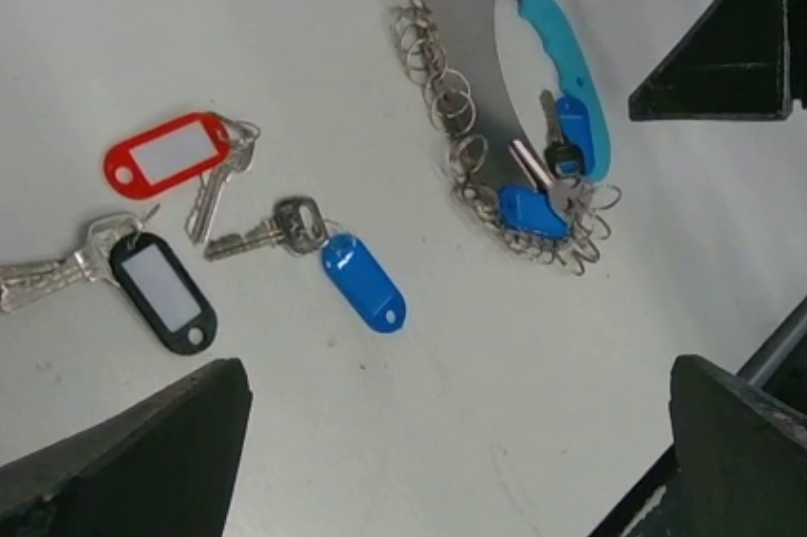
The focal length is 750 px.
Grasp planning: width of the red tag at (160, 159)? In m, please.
0.022 metres
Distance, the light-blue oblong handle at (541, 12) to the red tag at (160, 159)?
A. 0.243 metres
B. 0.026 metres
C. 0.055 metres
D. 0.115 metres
A
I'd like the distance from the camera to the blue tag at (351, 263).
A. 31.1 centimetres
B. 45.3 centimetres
A
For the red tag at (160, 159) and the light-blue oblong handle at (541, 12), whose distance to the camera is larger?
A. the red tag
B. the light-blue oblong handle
B
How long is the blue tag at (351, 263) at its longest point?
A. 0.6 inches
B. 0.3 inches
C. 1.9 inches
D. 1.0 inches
C
